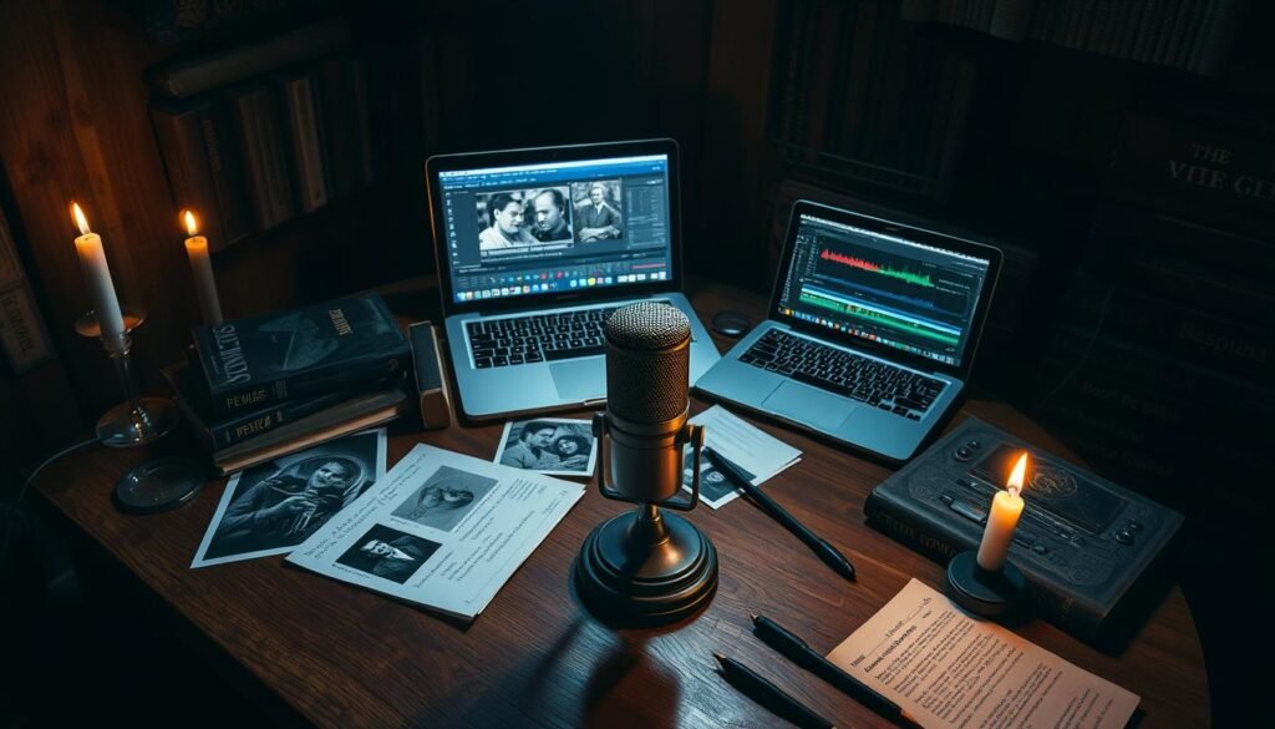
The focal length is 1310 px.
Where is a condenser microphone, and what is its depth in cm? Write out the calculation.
Pixel: (646, 477)
Opposite edges: (646, 304), (646, 623)
Size in pixels = 623 - 304 = 319 px
Real size ≈ 24.9 cm
Depth = focal length * real size / size in pixels = 1310 * 24.9 / 319 = 102.3 cm
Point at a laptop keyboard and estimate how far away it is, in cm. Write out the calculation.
Pixel: (844, 373)
Opposite edges: (750, 348), (934, 401)
Size in pixels = sqrt((934 - 750)^2 + (401 - 348)^2) = 191 px
Real size ≈ 19.0 cm
Depth = focal length * real size / size in pixels = 1310 * 19.0 / 191 = 130.3 cm
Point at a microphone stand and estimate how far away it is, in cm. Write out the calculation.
Pixel: (646, 551)
Opposite edges: (639, 624), (685, 423)
Size in pixels = sqrt((685 - 639)^2 + (624 - 423)^2) = 206 px
Real size ≈ 16.6 cm
Depth = focal length * real size / size in pixels = 1310 * 16.6 / 206 = 105.6 cm
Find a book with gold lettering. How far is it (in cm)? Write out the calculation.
Pixel: (299, 355)
Opposite edges: (204, 373), (406, 337)
Size in pixels = sqrt((406 - 204)^2 + (373 - 337)^2) = 205 px
Real size ≈ 19.1 cm
Depth = focal length * real size / size in pixels = 1310 * 19.1 / 205 = 122.1 cm
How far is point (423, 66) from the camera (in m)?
1.546
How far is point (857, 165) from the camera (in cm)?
143.0
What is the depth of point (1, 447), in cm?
127.0
